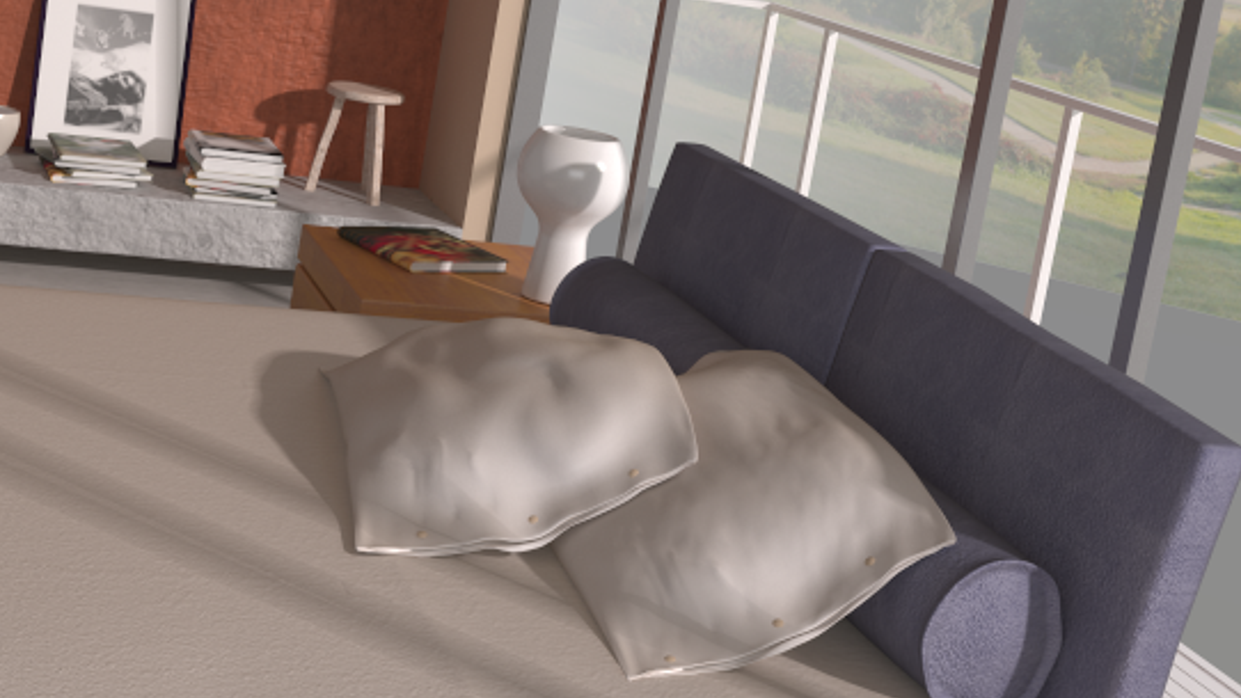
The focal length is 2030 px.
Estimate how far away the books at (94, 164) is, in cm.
596.8
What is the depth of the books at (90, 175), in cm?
597.5
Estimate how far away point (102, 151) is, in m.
5.961
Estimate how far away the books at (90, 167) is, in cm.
598.4
